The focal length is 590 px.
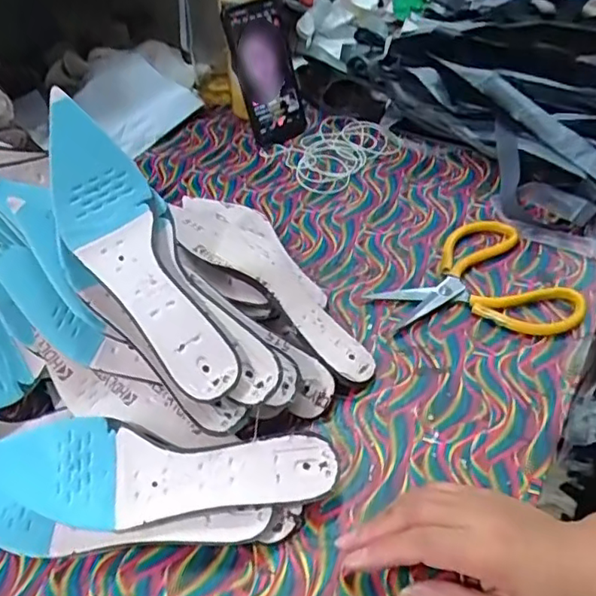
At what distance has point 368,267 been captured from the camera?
588 millimetres

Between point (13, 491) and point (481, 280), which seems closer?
point (13, 491)

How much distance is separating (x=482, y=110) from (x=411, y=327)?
308 millimetres

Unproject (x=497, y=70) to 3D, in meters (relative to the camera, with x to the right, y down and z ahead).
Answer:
(0.235, -0.269, 0.692)

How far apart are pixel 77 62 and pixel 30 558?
2.359 ft

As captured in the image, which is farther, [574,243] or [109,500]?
[574,243]

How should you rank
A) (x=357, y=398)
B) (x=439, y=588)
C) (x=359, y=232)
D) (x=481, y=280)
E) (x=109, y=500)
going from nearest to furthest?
(x=439, y=588) < (x=109, y=500) < (x=357, y=398) < (x=481, y=280) < (x=359, y=232)

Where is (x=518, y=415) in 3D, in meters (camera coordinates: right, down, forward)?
(0.174, 0.092, 0.461)

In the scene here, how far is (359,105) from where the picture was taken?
786 millimetres

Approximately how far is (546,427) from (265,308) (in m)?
0.242

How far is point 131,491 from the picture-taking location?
39.5 cm

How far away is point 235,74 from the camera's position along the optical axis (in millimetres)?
745

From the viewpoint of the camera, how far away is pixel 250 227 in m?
0.608

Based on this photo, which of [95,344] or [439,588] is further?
[95,344]

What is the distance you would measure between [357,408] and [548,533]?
168 mm

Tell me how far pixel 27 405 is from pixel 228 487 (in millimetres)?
212

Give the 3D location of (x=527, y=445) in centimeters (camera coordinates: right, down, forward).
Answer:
(17.4, 11.2, 44.2)

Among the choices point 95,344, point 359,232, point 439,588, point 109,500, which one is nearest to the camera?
point 439,588

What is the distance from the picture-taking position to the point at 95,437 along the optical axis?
40.3 cm

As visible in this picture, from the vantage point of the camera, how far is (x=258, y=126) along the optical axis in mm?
740

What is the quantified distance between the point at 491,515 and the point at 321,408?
0.502 feet

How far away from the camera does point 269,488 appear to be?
39.6 centimetres

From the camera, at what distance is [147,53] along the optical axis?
858 mm
